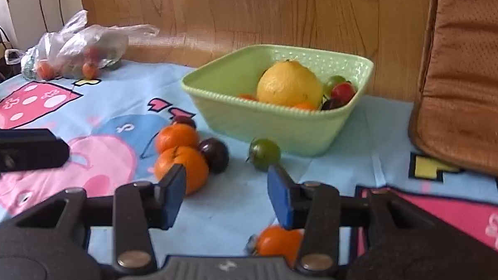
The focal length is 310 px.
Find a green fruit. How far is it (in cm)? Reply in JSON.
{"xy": [264, 152], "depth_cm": 24.1}
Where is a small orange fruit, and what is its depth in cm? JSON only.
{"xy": [276, 242], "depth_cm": 15.8}
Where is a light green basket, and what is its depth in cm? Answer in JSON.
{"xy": [266, 122], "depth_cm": 25.3}
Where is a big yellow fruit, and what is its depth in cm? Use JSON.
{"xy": [289, 83], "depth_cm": 28.3}
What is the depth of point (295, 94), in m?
0.280
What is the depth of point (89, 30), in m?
0.513
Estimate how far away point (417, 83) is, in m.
0.340
